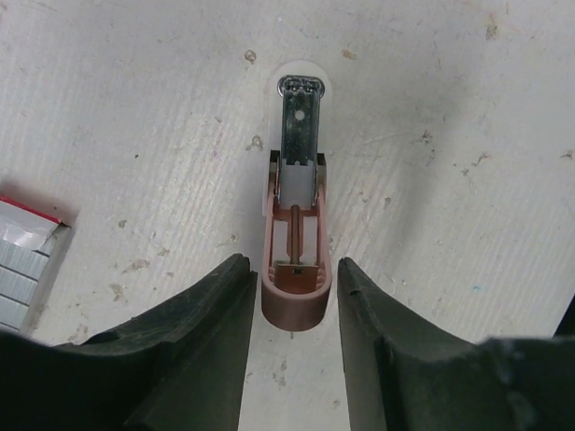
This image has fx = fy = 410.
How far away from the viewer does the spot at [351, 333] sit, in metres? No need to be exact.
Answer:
About 0.09 m.
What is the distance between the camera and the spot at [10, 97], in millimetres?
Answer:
About 177 mm.
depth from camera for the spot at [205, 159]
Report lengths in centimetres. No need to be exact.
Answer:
About 18 cm.
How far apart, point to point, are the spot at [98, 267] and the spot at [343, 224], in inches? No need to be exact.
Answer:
About 5 in.
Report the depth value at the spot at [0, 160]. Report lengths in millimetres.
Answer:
About 182 mm.
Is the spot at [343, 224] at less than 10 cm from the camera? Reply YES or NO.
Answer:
NO.
